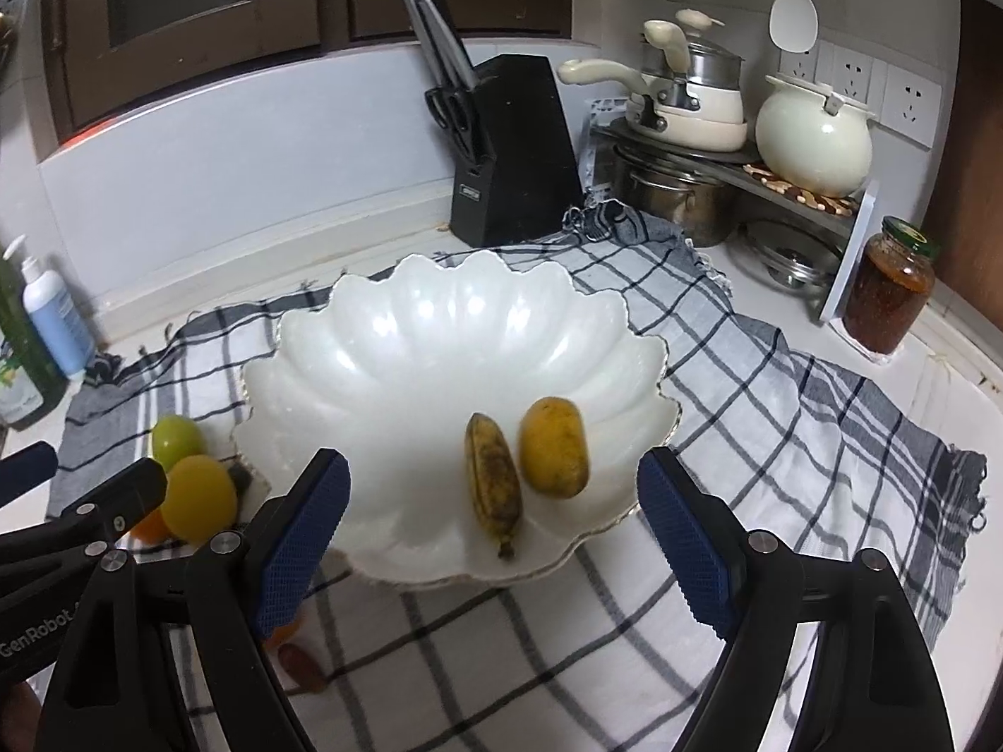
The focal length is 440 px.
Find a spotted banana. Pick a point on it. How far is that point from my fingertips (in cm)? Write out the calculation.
Where the fingertips would meet: at (496, 454), depth ≈ 12.9 cm
Spotted banana: at (495, 482), depth ≈ 24.2 cm
Forward = object depth - fingertip depth = 24.2 - 12.9 = 11.3 cm
Right of the fingertips ≈ 0.0 cm
Down from the fingertips ≈ 4.9 cm
Total distance = √(forward² + right² + down²) = √(11.3² + 0.0² + 4.9²) = 12.3 cm
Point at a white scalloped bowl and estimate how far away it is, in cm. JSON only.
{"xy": [429, 327], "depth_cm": 37.1}
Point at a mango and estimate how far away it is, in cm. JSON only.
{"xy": [553, 449], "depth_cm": 25.1}
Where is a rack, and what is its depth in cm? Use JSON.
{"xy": [793, 193], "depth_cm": 38.3}
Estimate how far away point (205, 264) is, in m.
0.437
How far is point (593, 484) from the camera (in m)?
0.252
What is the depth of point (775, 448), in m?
0.286
